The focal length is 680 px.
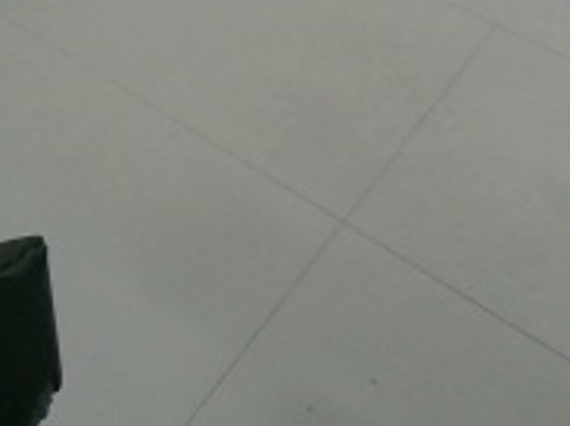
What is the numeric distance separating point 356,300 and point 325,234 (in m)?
0.02

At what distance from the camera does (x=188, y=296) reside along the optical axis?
0.20 m

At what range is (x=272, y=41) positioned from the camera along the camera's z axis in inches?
9.63

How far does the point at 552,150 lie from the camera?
21.1cm

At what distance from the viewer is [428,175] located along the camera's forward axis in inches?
8.37

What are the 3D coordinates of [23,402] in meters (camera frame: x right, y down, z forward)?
(-0.032, 0.023, 0.083)

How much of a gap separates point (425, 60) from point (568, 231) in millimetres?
77

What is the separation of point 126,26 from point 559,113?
0.16 m

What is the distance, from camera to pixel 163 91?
24.0 centimetres

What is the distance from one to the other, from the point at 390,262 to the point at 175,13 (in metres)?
0.13

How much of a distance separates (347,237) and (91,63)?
116mm

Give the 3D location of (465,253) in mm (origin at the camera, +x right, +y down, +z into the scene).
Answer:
(54, 12, 199)

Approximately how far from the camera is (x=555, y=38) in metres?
0.23

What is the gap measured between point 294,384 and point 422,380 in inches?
1.39

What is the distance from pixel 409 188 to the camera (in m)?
0.21

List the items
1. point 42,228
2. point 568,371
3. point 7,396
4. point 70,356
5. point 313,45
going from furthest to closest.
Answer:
point 313,45, point 42,228, point 70,356, point 568,371, point 7,396

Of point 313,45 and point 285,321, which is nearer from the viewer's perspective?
point 285,321

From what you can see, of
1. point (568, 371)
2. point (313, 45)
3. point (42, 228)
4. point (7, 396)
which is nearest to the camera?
point (7, 396)

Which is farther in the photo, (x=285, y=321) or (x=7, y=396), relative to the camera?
(x=285, y=321)

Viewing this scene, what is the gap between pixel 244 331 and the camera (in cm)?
19.7

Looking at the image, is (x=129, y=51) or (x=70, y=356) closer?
(x=70, y=356)

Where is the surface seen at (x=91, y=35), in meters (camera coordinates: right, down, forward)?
(-0.071, -0.066, 0.256)

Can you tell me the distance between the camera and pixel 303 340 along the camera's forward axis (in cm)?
19.4
